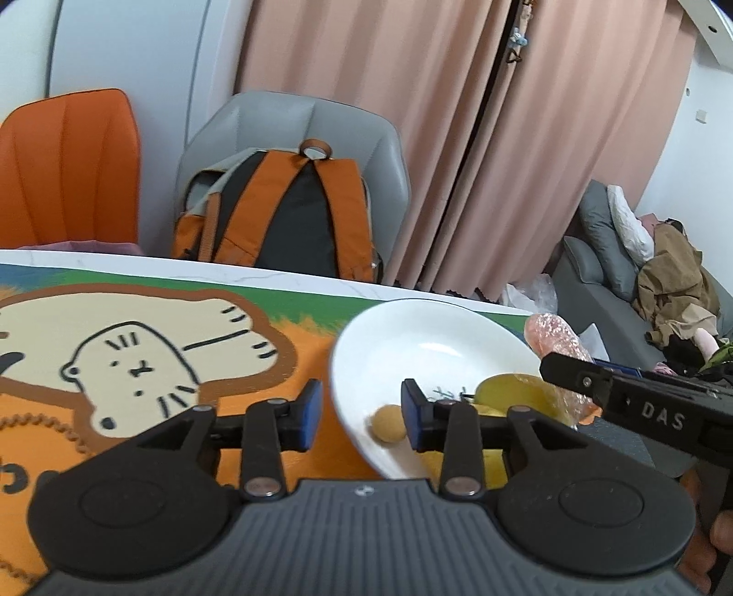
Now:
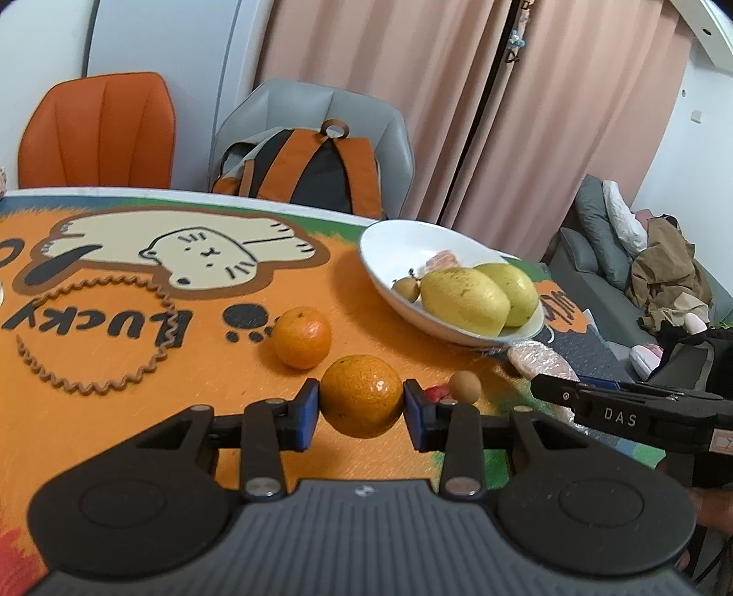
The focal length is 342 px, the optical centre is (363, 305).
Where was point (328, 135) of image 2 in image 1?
[308, 157]
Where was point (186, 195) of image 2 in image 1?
[125, 261]
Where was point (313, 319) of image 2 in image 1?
hidden
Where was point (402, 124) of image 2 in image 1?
[396, 140]
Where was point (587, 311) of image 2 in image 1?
[591, 326]
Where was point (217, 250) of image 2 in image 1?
[149, 365]
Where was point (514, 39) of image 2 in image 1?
[516, 38]
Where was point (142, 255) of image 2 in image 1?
[64, 374]
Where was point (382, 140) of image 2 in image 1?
[372, 160]
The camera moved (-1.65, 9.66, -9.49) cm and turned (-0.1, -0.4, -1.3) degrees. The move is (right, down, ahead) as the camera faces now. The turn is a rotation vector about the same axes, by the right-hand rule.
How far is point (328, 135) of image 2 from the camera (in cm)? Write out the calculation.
Match in image 1: (308, 157)
Lens distortion: too large to triangulate
Depth by eye ≈ 68.5 cm
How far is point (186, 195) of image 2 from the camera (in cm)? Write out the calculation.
Match in image 1: (125, 261)
Lens distortion: too large to triangulate
Depth by eye ≈ 40.1 cm
